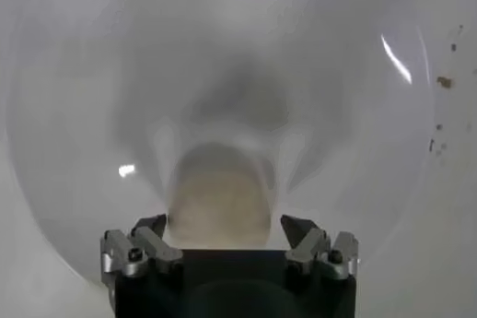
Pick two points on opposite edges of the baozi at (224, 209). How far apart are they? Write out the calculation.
Physical size ~ 8.3 cm
Edge pixels: (169, 209), (269, 209)
Apparent size = 269 - 169 = 100 px
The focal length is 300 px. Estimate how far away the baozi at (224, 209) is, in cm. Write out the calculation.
Depth = focal length * physical size / apparent size = 300 * 8.3 / 100 = 24.9 cm
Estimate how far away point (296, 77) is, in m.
0.24
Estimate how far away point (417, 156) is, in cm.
25.3
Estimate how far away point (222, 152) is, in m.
0.24
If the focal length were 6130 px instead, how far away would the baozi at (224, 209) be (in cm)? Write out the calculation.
Depth = focal length * physical size / apparent size = 6130 * 8.3 / 100 = 508.8 cm
